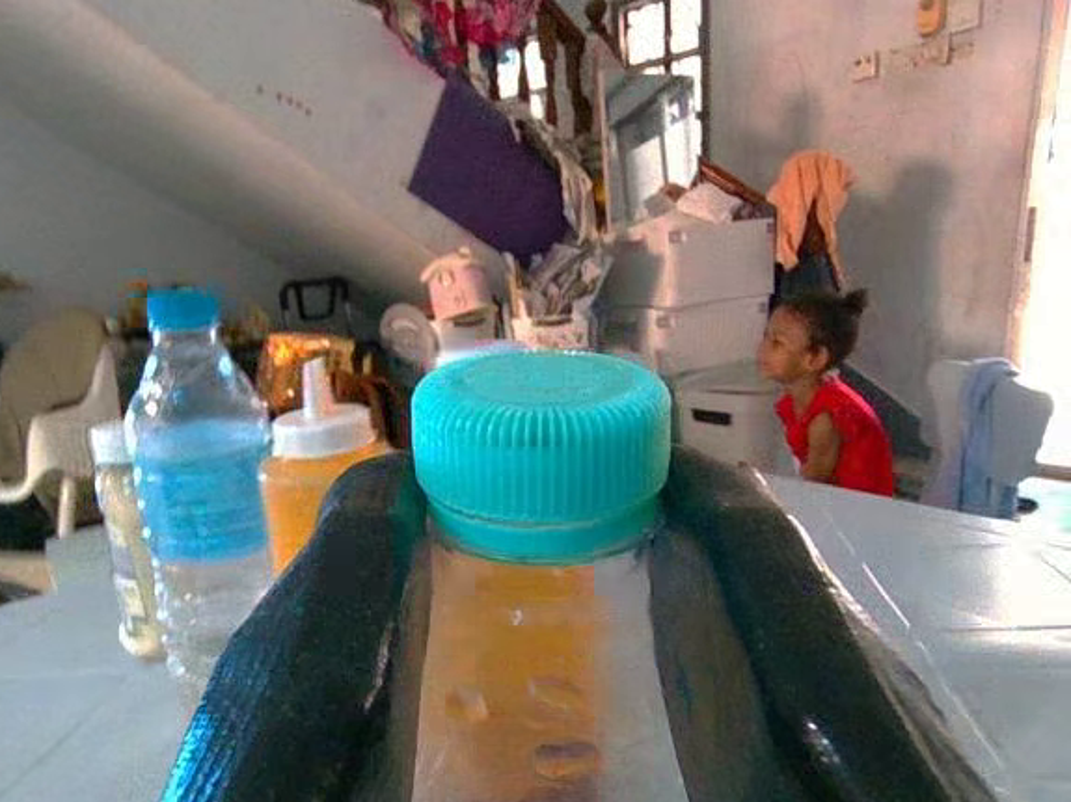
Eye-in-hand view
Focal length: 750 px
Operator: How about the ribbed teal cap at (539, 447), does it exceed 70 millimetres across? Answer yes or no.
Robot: no
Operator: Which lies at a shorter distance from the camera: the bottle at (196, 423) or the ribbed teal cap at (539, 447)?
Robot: ribbed teal cap
